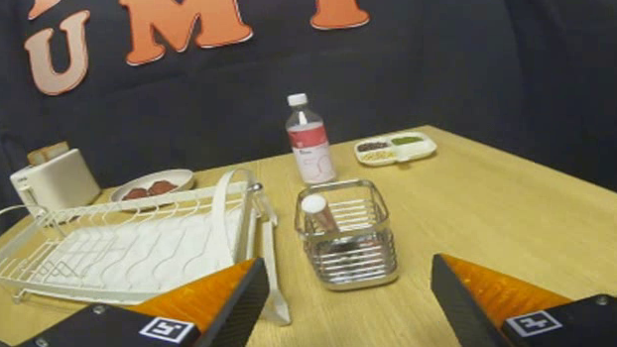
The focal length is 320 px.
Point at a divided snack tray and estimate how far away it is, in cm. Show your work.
Position in the image: (395, 149)
Opposite edges: (356, 156), (434, 141)
Apparent size = √((434 - 356)² + (156 - 141)²) = 79 px
Physical size ≈ 15.7 cm
Depth = focal length × physical size / apparent size = 320 × 15.7 / 79 = 63.6 cm
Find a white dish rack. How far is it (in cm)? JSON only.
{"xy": [120, 248], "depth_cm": 38.5}
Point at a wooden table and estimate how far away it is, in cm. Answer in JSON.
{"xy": [537, 228], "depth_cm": 29.6}
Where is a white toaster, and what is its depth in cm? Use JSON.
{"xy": [56, 180], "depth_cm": 50.4}
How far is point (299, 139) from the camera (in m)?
0.516
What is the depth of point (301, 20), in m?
0.759
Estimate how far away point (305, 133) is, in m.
0.510
